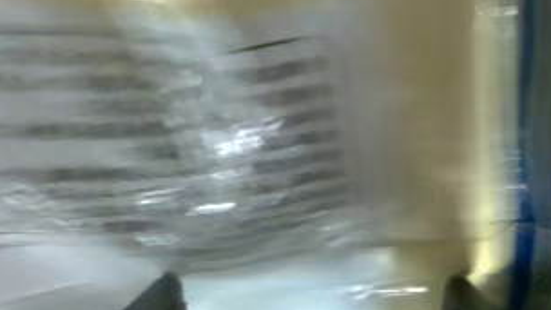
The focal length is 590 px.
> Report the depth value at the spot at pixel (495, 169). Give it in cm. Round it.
That's 9 cm.
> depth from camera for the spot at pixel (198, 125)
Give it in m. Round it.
0.09 m, roughly.
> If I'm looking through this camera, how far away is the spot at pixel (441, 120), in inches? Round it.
Looks like 3 in.
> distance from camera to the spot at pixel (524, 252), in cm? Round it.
Maybe 9 cm.
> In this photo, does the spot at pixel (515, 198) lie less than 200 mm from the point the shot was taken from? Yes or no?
Yes
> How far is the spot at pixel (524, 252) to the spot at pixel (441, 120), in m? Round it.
About 0.03 m apart.
